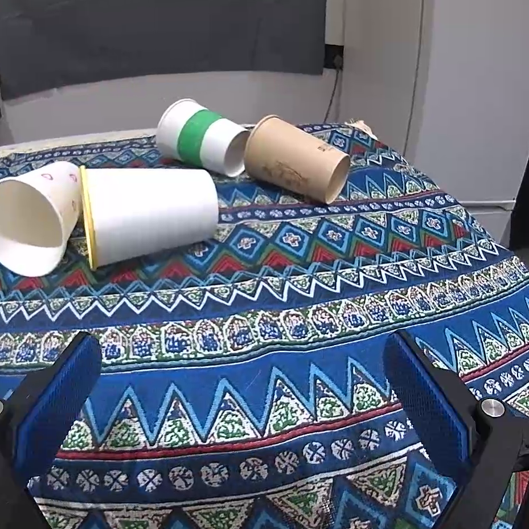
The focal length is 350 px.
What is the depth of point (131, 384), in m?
0.164
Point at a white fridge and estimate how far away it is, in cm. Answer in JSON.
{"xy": [445, 38], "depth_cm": 58.4}
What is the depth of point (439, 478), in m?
0.113
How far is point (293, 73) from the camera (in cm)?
109.3
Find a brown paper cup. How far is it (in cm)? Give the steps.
Location: (284, 156)
Edges: (248, 138), (341, 187)
Size in pixels = √((341 − 248)² + (187 − 138)²) = 105 px
True size ≈ 9.9 cm
Distance = focal length × true size ÷ size in pixels = 350 × 9.9 ÷ 105 = 33.0 cm
